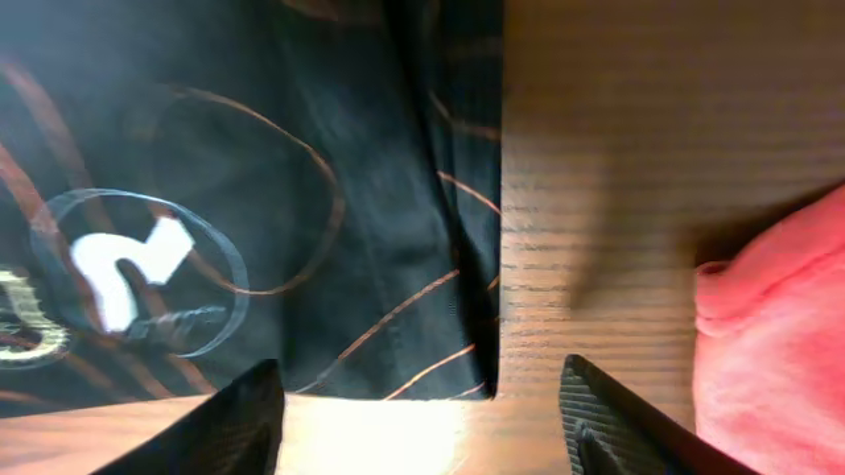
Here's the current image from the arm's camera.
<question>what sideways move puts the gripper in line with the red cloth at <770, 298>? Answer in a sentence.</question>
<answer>The TCP must translate sideways to align with the red cloth at <770, 298>, by 7.6 cm right.</answer>
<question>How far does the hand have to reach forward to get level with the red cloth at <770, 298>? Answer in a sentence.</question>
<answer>The gripper's remaining advance to be level with the red cloth at <770, 298> is 0.6 cm.</answer>
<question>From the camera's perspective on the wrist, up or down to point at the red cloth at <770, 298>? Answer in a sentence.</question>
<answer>The gripper, to aim squarely at the red cloth at <770, 298>, must move in the image up.</answer>
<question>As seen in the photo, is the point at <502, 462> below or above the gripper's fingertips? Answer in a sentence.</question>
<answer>In the photo, the point at <502, 462> is below the gripper's fingertips.</answer>
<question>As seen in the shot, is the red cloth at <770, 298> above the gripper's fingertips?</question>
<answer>Yes.</answer>
